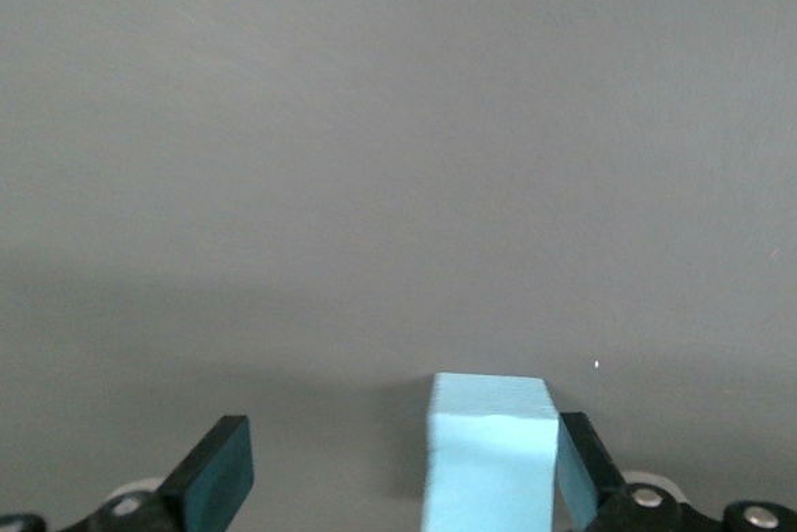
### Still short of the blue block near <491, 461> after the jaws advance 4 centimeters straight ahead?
yes

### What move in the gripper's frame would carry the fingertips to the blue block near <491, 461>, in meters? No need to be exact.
0.03 to the right, then 0.04 down, then 0.07 forward

